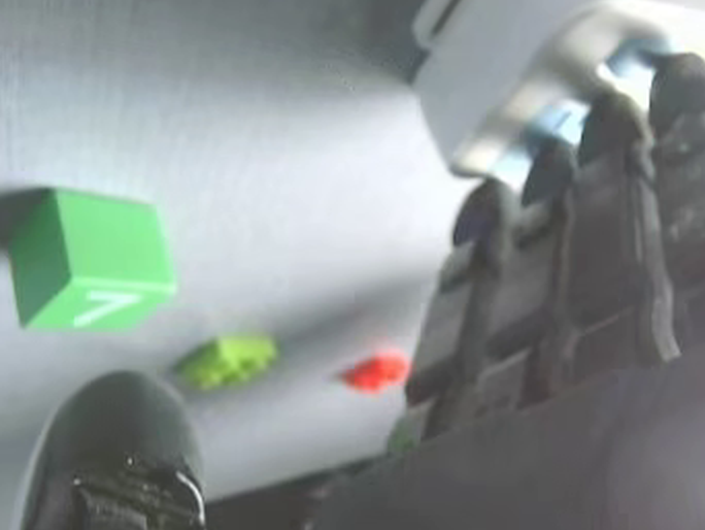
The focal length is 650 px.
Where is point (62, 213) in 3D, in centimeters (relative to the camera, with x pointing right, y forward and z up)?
(-10.0, 24.3, 1.8)

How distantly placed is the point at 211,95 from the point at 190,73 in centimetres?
1.4

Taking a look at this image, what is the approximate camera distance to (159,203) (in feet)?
0.918

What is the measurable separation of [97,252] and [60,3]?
89mm

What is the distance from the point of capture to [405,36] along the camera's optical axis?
241mm

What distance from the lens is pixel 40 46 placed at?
0.636 ft

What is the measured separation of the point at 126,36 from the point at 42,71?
26mm

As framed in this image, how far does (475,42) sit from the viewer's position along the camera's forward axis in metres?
0.223

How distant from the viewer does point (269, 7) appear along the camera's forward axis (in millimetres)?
208

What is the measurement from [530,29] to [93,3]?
0.414 feet

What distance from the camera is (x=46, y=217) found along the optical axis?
247 millimetres

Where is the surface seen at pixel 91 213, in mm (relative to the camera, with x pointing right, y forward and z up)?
(-93, 252, 19)

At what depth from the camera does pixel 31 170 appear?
237 mm

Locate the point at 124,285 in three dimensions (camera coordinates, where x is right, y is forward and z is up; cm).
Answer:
(-8.0, 24.6, -0.7)

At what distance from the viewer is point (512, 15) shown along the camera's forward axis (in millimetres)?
207

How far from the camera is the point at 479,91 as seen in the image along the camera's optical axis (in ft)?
0.728

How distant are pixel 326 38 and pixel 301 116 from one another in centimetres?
4.0
